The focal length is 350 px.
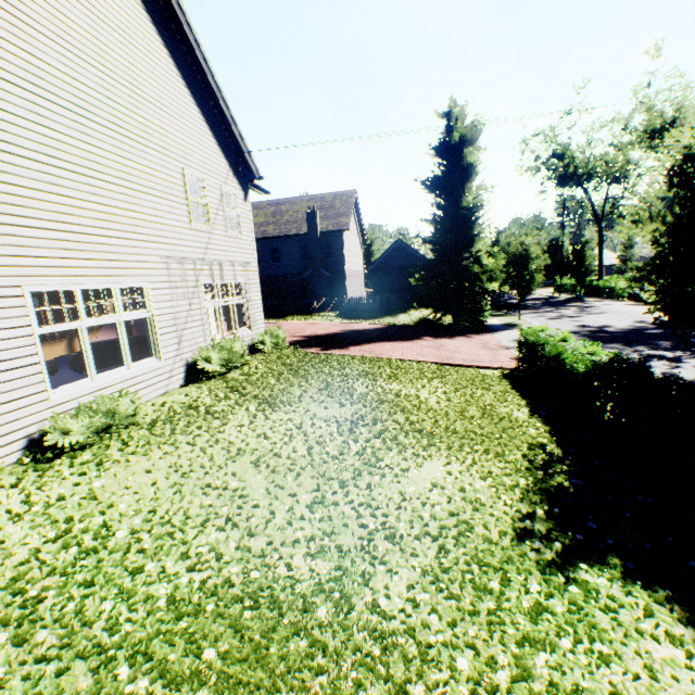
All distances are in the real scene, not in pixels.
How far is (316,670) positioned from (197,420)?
5.13m

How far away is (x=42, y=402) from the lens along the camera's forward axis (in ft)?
20.2

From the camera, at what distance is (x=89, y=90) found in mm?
7215

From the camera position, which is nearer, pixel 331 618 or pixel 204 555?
pixel 331 618

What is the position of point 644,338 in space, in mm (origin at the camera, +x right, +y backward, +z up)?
(15558, -18203, 484)

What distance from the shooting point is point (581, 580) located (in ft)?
13.6

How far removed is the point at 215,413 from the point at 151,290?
366 cm

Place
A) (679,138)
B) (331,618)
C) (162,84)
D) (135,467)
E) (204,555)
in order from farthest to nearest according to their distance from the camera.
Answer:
(162,84) > (679,138) > (135,467) > (204,555) > (331,618)

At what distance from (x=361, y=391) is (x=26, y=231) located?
801cm

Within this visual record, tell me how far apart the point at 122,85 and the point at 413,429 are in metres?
10.4

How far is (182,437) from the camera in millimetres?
6664

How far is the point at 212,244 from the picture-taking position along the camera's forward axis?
11.3 m

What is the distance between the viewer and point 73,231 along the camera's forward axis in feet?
22.3

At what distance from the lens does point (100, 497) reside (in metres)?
5.15

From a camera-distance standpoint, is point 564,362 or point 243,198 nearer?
point 564,362

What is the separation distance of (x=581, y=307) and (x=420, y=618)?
36.2 meters

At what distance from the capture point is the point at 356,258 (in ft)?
122

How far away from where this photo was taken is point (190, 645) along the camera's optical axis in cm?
323

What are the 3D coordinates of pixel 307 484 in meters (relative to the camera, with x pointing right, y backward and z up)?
(-0.66, -5.81, -2.30)

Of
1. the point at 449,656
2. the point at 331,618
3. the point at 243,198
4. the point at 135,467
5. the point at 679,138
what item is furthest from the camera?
the point at 243,198

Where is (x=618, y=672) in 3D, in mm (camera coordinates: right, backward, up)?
(2508, -3217, -3011)

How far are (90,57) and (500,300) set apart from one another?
3281 centimetres

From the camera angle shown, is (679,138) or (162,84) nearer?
(679,138)
